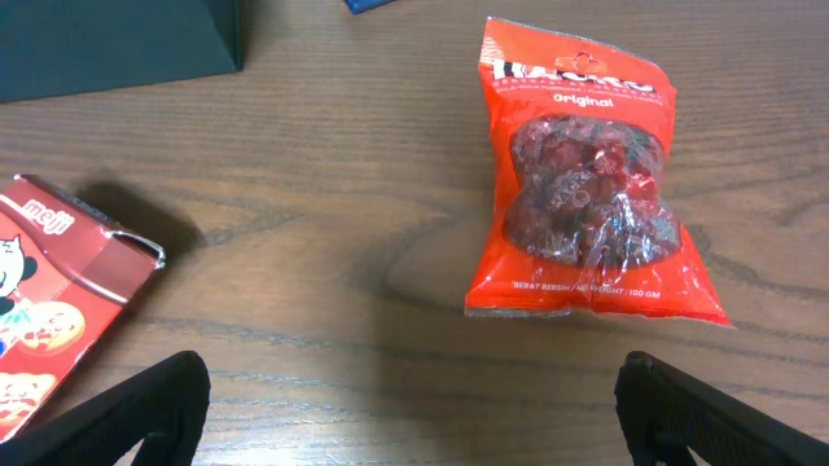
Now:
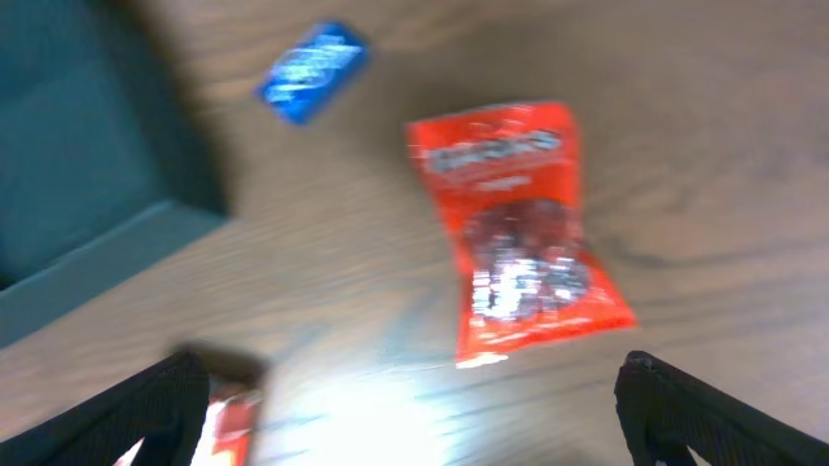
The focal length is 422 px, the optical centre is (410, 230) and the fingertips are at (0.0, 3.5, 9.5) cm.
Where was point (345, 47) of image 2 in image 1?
out of view
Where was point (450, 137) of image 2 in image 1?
[524, 48]
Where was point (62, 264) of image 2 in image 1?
out of view
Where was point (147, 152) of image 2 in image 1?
out of view
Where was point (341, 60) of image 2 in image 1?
out of view
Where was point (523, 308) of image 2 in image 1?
[573, 251]
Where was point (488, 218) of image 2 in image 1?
[554, 128]
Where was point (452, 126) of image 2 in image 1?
[530, 38]
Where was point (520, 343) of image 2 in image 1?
[559, 303]
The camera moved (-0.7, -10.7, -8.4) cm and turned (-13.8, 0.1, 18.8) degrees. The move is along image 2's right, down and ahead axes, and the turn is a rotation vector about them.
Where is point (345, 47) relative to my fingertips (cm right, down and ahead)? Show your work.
Match in image 1: out of view, so can't triangulate
Depth ≈ 29.9 cm
Right of the camera ≈ -4.7 cm
Down from the camera ≈ -13.1 cm
Offset = (right, down, depth) - fingertips = (-4.7, -13.1, 29.9) - (0.0, 3.5, 9.5) = (-4.7, -16.6, 20.4) cm
Between the fingers? no
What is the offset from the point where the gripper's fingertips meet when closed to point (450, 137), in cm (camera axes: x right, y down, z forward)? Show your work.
Match in image 1: (524, 48)
Lens distortion: small
With the camera's turn undone = (524, 48) rotated by (13.8, -0.1, -18.8) degrees = (448, -121)
Disparity in y = -121 - 137 = -258 px
Pixels from centre = -121 - 230 = -351 px
Depth = (focal length · move down - pixels from centre · move ahead) / disparity = (422 · (-10.7) - (-351) · (-8.4)) / (-258) = (-4515.4 - 2948.4) / (-258) = -7463.8 / (-258) = 28.9 cm
Right of the camera = (x - centre x) · depth / focal length = (450 - 410) · 28.9 / 422 = 2.7 cm
Down from the camera = (y - centre y) · depth / focal length = (137 - 230) · 28.9 / 422 = -6.4 cm
Offset = (right, down, depth) - fingertips = (2.7, -6.4, 28.9) - (0.0, 3.5, 9.5) = (2.7, -9.9, 19.4) cm
Between the fingers? no
